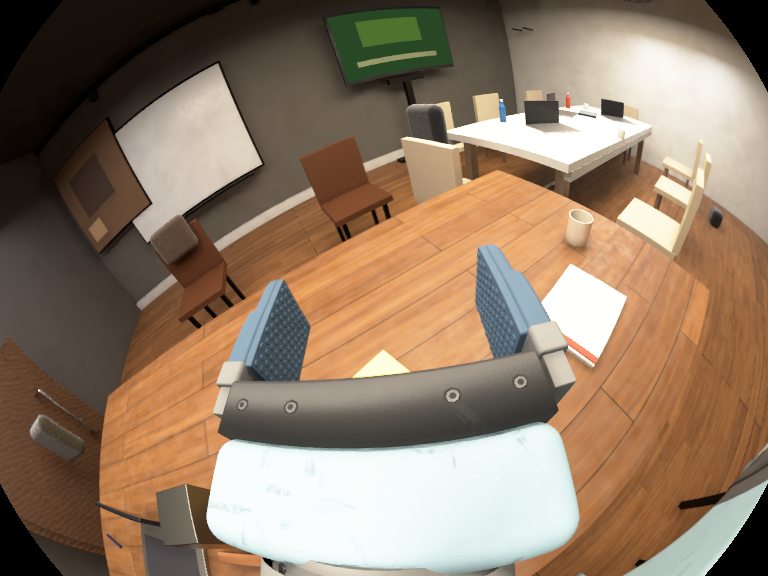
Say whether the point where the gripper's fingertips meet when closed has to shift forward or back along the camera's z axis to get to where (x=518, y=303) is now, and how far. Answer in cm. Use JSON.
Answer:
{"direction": "back", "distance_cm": 4.9}

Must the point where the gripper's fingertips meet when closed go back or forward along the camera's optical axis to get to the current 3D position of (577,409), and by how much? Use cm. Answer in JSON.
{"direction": "forward", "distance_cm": 24.8}

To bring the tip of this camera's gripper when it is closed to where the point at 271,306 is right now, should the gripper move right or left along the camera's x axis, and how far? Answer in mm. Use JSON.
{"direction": "left", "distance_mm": 51}

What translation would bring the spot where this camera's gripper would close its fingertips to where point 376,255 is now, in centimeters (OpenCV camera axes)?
(-2.5, -11.2, 74.7)

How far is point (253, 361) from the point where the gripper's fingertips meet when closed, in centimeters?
7.1

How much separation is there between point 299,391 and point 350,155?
2217mm

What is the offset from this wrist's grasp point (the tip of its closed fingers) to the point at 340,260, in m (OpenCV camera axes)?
(-0.155, -0.100, 0.781)

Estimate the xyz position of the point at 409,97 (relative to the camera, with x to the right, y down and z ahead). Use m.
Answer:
(0.368, -2.750, 3.040)

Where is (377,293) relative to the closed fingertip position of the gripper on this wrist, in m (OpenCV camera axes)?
(-0.019, 0.014, 0.620)

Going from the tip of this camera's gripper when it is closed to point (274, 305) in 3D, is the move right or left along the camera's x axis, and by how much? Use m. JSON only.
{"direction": "left", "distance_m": 0.050}

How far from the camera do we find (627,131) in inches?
55.86

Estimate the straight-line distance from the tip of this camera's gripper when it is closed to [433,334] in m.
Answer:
0.503

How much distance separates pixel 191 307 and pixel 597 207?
3.717 metres

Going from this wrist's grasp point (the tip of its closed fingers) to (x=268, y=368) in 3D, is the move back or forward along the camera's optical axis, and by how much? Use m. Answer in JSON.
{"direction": "back", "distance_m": 0.034}

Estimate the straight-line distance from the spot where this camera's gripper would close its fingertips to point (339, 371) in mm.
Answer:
521

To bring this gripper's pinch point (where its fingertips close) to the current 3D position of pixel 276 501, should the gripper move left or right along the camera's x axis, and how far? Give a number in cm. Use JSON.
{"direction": "left", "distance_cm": 2.5}

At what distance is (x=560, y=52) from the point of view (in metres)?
2.449

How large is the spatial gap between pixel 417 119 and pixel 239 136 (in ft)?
7.905

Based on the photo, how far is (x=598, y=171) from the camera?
92.54 inches

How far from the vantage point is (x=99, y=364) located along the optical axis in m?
1.653
